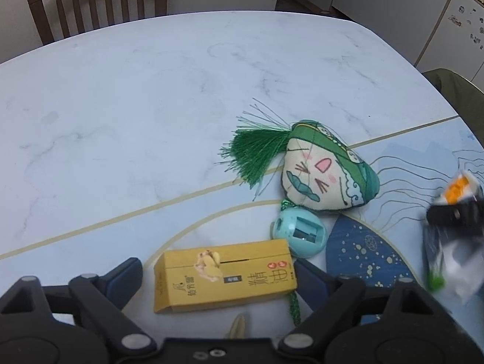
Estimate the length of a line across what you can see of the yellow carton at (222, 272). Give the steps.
Actual size ≈ 3.3 cm
Opposite edges: (220, 246), (226, 305)
Apparent size = √((226 − 220)² + (305 − 246)²) = 59 px
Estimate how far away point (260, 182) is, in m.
0.209
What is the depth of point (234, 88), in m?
0.262
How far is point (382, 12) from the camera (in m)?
1.489
